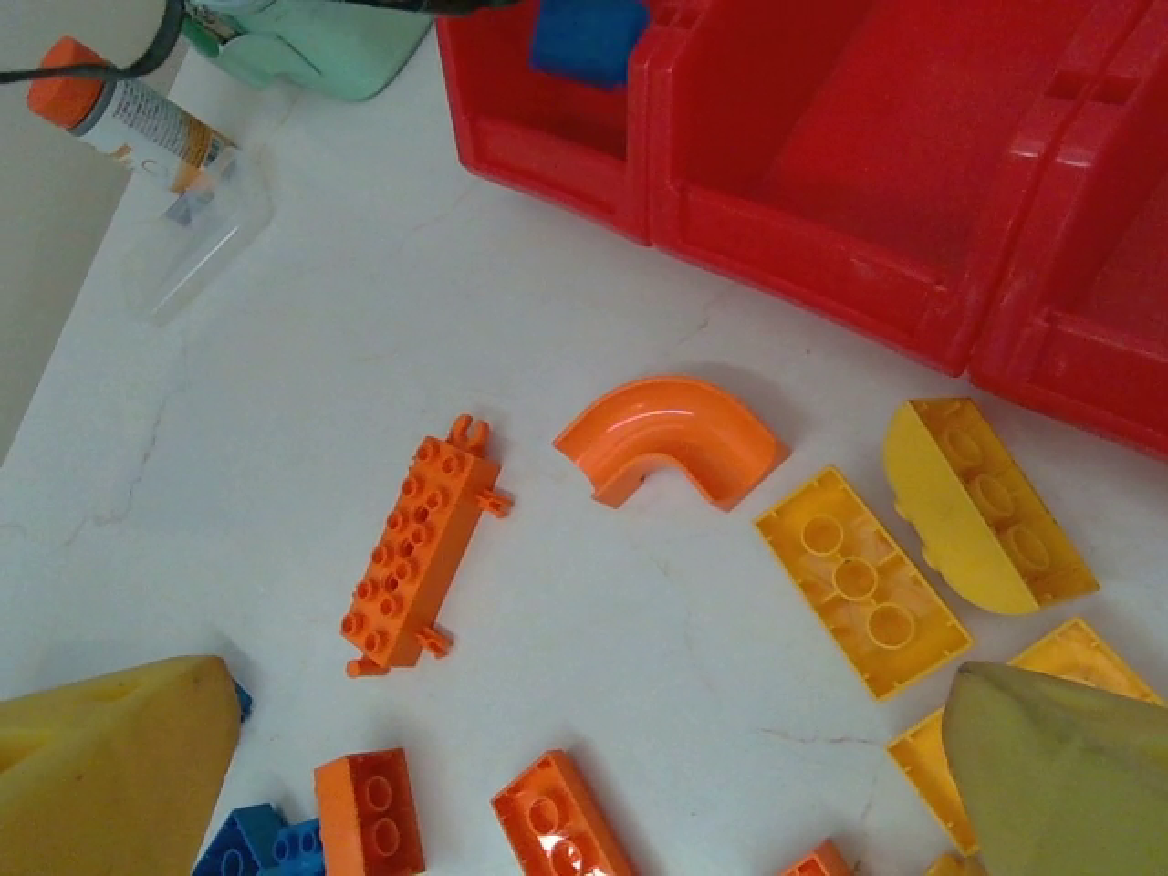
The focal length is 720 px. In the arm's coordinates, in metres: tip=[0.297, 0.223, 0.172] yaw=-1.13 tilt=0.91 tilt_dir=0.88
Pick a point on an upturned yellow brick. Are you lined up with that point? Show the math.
Upturned yellow brick: at (858, 579)
Going straight down, the gripper lands at: (832, 688)
Error right in the image ≈ 0.015 m
Error up in the image ≈ 0.031 m
Image right, in the arm's axes = (cos(yaw), sin(yaw)) = (cos(-1.13), sin(-1.13)) = (0.427, -0.904)
Image up, in the arm's axes = (-sin(yaw), cos(yaw)) = (0.904, 0.427)
Move = error right · image right + error up · image up = 0.015 · (0.427, -0.904) + 0.031 · (0.904, 0.427) = (0.034, 0.000) m
Target = tip + move = (0.297, 0.223) + (0.034, 0.000) = (0.331, 0.223) m
Distance to move = √(0.034² + 0.000²) = 0.034 m
Lined up (within 0.02 m)? 0.034 ≥ 0.02, so no
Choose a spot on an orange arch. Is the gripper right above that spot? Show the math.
Orange arch: at (667, 435)
Going straight down, the gripper lands at: (832, 688)
Error right in the image ≈ -0.048 m
Error up in the image ≈ 0.088 m
Image right, in the arm's axes = (cos(yaw), sin(yaw)) = (cos(-1.13), sin(-1.13)) = (0.427, -0.904)
Image up, in the arm's axes = (-sin(yaw), cos(yaw)) = (0.904, 0.427)
Move = error right · image right + error up · image up = -0.048 · (0.427, -0.904) + 0.088 · (0.904, 0.427) = (0.059, 0.081) m
Target = tip + move = (0.297, 0.223) + (0.059, 0.081) = (0.356, 0.304) m
Distance to move = √(0.059² + 0.081²) = 0.100 m
Lined up (within 0.02 m)? 0.100 ≥ 0.02, so no
